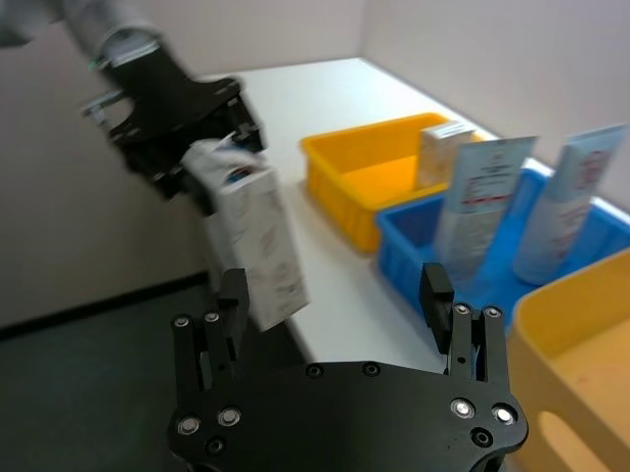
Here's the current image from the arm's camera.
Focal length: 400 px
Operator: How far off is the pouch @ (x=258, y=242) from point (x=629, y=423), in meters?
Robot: 0.347
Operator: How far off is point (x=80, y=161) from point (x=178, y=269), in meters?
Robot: 0.464
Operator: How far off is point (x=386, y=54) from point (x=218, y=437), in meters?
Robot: 0.989
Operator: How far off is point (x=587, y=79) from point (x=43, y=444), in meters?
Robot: 1.352
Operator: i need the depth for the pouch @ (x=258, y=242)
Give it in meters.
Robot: 0.219
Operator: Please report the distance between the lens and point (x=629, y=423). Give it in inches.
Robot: 12.9
